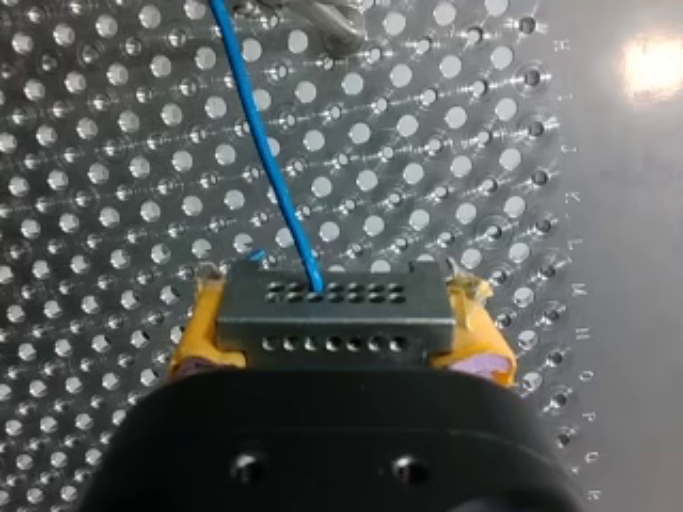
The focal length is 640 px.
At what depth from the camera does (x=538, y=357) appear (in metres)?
0.29

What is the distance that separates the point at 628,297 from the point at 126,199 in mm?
227

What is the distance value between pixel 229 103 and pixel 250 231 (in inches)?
2.24

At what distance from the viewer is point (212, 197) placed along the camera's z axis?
0.29m

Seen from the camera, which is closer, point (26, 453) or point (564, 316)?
point (564, 316)

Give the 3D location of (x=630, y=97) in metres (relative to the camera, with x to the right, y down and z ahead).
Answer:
(0.115, -0.063, 0.258)

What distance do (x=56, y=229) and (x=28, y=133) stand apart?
45mm

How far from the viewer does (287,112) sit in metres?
0.28

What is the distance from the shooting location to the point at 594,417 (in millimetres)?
292

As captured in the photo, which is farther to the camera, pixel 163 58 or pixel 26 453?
pixel 26 453

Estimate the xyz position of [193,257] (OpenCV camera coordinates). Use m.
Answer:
(-0.069, 0.001, 0.297)

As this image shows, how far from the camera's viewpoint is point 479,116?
26.6 centimetres

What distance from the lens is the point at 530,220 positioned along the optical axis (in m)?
0.27

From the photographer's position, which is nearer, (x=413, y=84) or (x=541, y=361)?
(x=413, y=84)

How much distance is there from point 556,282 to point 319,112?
0.13 meters

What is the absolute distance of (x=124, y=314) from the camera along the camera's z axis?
1.010 feet

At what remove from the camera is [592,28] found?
253 millimetres
